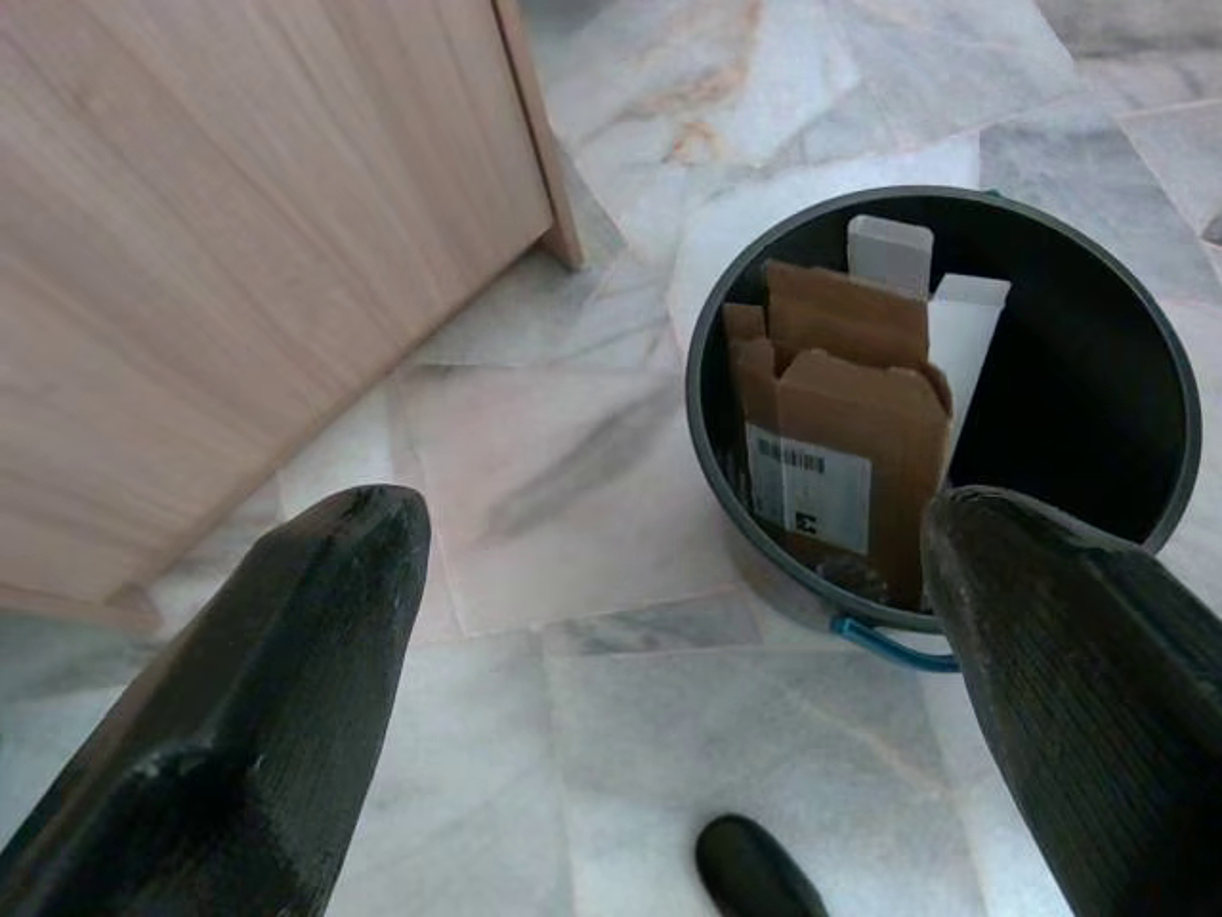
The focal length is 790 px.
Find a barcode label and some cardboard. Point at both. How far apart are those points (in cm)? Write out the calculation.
Barcode label: pixel (808, 488), depth ≈ 56.4 cm
Cardboard: pixel (846, 402), depth ≈ 48.5 cm
Gap across the image ≈ 5.6 cm
Depth gap = 56.4 − 48.5 = 7.9 cm
Distance = √(gap across the image² + depth gap²) = √(5.6² + 7.9²) = 9.7 cm
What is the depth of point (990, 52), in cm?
90.6
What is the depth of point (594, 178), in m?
0.892
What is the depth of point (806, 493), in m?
0.570
